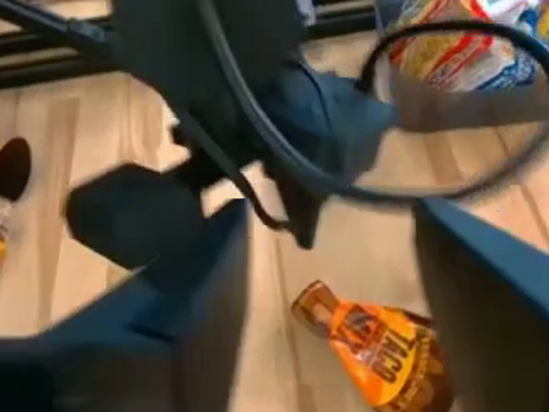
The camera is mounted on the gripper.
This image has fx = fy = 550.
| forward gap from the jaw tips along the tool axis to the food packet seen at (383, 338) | 20.1 centimetres |
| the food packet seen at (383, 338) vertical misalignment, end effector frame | 20.3 centimetres down |
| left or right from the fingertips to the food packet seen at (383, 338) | Right |
